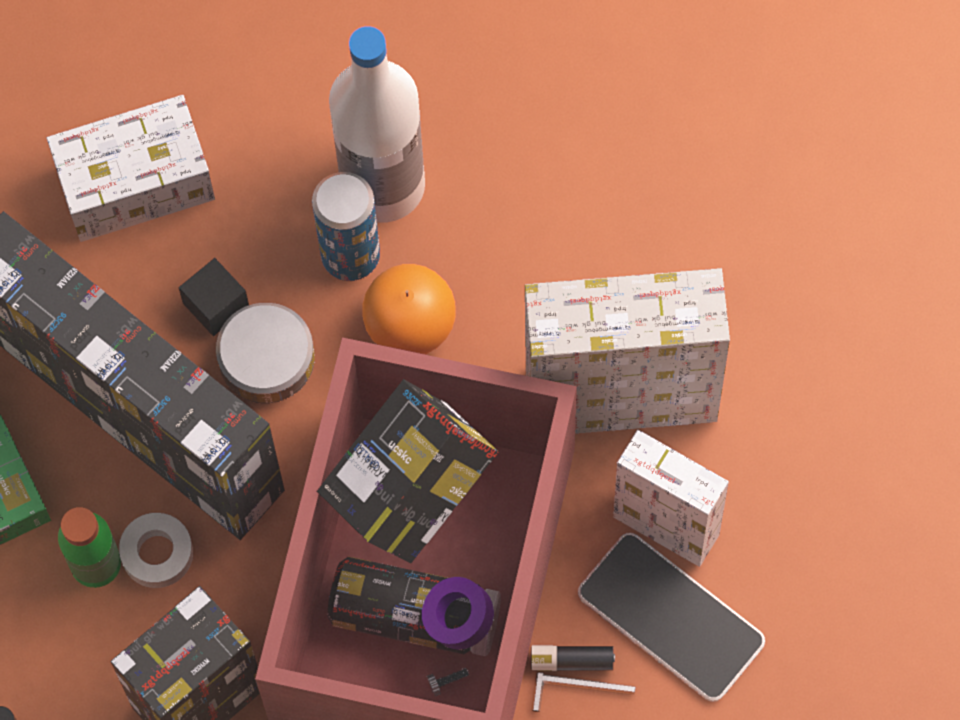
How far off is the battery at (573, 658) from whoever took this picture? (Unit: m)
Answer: 2.9 metres.
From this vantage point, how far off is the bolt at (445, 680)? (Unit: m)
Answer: 2.9 metres.
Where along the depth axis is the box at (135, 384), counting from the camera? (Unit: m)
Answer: 2.8 metres.
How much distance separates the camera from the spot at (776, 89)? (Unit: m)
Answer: 3.1 metres.
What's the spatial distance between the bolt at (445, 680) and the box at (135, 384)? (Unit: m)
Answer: 0.4 metres.
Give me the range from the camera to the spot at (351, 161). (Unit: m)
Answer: 3.0 metres.
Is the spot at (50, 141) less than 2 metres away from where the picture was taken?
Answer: No.
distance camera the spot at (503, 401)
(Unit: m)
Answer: 2.9 metres.
